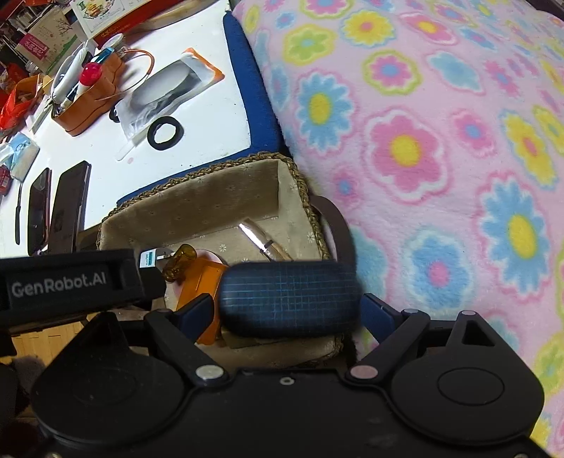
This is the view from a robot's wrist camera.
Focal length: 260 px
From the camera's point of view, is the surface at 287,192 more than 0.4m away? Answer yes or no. no
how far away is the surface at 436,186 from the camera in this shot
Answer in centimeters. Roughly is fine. 15cm
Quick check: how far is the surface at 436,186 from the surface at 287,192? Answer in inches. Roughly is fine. 5in
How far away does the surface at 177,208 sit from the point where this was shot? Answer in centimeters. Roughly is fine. 26cm
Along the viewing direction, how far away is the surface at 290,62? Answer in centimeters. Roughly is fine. 23cm
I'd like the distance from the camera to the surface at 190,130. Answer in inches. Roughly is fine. 12in
